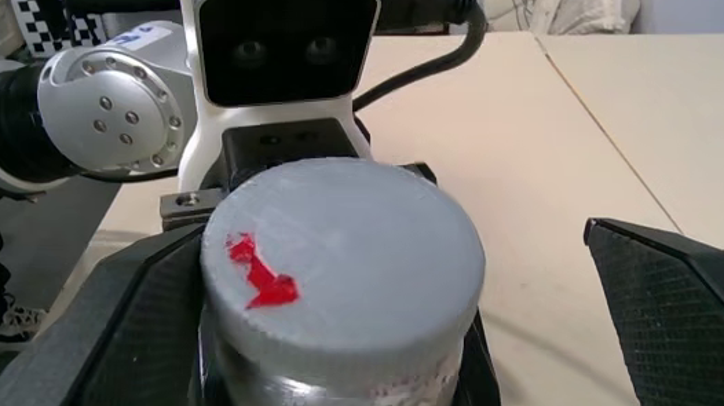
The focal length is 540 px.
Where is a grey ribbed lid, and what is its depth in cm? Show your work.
Location: (380, 253)
Opposite edges: (204, 270), (483, 270)
Apparent span = 483 - 204 = 279 px
True span ≈ 4.5 cm
Depth = focal length * true span / apparent span = 540 * 4.5 / 279 = 8.7 cm
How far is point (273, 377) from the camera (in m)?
0.08
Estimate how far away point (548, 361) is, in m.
0.29
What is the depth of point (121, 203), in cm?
38.8
